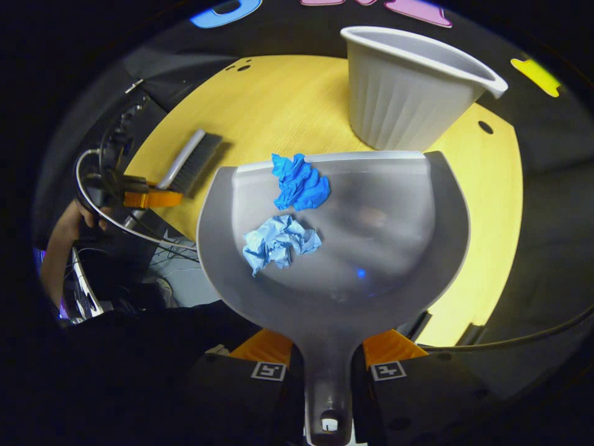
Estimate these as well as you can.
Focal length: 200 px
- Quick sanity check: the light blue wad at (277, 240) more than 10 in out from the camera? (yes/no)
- No.
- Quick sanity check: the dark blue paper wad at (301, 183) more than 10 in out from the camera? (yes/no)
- No.
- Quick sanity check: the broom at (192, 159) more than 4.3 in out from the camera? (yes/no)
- Yes.
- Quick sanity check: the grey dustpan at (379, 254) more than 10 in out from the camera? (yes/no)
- No.
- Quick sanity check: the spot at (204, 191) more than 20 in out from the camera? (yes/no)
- No.
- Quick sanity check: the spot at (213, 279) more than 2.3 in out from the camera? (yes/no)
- Yes.
